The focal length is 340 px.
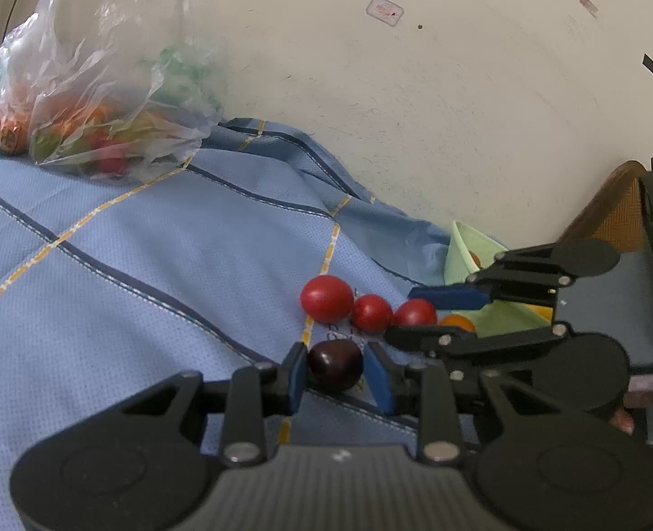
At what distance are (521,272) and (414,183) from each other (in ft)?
0.728

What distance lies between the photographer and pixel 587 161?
32.9 cm

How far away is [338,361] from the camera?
14.9cm

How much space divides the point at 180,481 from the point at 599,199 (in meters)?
0.501

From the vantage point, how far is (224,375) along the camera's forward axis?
0.464ft

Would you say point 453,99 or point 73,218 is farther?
point 453,99

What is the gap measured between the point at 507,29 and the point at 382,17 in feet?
0.451

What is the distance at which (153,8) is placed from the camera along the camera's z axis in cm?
17.6

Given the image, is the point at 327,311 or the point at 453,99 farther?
the point at 453,99

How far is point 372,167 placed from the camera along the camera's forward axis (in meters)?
0.371

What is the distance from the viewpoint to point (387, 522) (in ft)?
0.132

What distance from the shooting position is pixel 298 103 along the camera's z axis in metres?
0.332

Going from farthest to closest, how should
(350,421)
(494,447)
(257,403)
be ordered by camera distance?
(350,421) > (257,403) > (494,447)

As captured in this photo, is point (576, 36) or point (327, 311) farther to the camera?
point (576, 36)

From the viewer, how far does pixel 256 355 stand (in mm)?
161

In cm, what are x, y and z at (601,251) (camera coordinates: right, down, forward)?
(16.7, -1.0, 15.6)

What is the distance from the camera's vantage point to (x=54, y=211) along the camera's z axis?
163mm

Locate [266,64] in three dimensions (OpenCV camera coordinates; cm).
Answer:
(-6.5, -21.1, 30.7)

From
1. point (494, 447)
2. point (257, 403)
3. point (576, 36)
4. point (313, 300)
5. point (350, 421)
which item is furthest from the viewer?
point (576, 36)

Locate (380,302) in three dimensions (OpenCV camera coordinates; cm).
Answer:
(3.3, 2.3, 20.9)

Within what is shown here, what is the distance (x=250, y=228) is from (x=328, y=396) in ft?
0.461

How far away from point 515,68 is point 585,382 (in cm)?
33.7

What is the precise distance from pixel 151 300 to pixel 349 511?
145 millimetres
